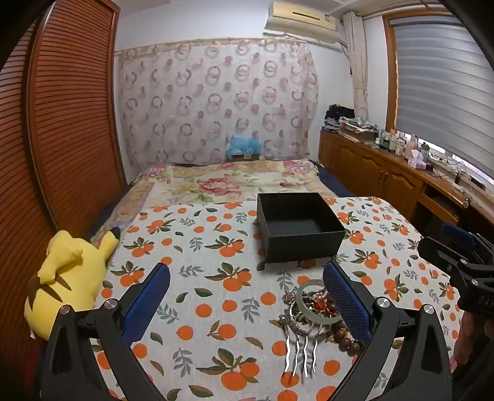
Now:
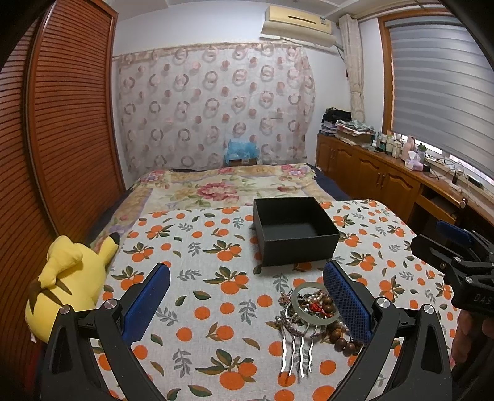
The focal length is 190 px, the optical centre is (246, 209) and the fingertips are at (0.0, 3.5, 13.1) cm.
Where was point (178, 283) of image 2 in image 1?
[179, 279]
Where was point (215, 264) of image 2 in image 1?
[217, 260]
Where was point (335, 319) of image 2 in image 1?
[340, 318]
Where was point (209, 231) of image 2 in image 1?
[211, 226]
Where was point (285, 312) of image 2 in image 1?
[290, 311]
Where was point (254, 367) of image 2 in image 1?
[257, 367]
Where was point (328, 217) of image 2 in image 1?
[333, 214]
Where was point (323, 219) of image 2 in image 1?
[327, 215]
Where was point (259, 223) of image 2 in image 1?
[263, 218]
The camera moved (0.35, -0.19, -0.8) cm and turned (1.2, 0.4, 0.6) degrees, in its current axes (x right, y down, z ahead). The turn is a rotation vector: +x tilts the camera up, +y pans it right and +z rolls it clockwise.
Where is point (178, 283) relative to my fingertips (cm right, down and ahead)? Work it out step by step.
Match in image 1: (179, 279)
Lens distortion: too large to triangulate
Depth ≈ 26.4 cm
Right of the camera ≈ -10.5 cm
Down from the camera ≈ 11.3 cm
From the fingertips = (right, down, depth) - fingertips = (-10.5, 11.3, 26.4) - (0.0, 3.5, 13.1) = (-10.5, 7.8, 13.3) cm
Would the fingertips close on that exact spot? no
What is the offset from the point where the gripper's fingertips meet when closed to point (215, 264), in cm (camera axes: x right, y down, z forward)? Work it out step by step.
Match in image 1: (217, 260)
Lens distortion: small
Corrected for the turn = (217, 260) rotated by (-1.2, -0.4, -0.6) degrees = (216, 265)
Parallax in x = 216 - 215 = 1 px, too small to triangulate
Depth ≈ 30.0 cm
Right of the camera ≈ -5.2 cm
Down from the camera ≈ 8.9 cm
From the fingertips = (right, down, depth) - fingertips = (-5.2, 8.9, 30.0) - (0.0, 3.5, 13.1) = (-5.2, 5.4, 16.9) cm
Would the fingertips close on that exact spot? no
